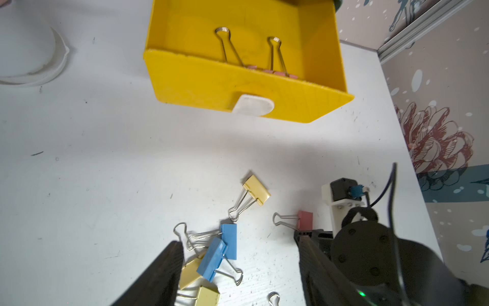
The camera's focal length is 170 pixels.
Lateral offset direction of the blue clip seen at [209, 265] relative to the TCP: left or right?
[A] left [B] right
[A]
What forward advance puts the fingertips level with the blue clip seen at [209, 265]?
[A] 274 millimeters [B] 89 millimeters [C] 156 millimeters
[B]
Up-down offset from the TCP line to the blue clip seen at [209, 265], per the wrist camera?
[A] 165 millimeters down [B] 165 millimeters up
[A]
